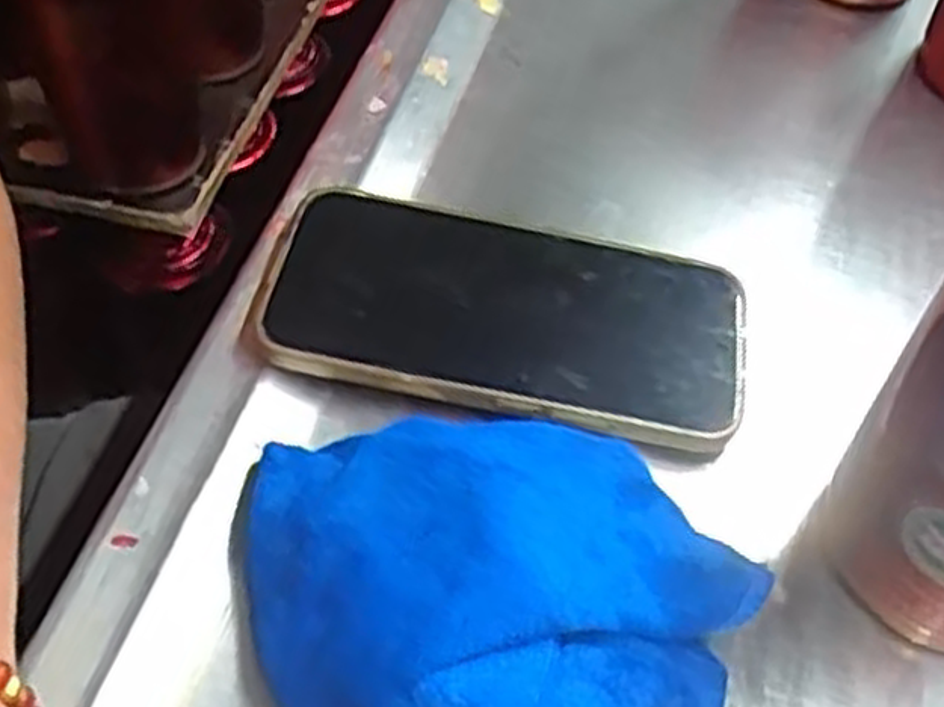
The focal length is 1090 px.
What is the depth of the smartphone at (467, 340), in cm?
36.3
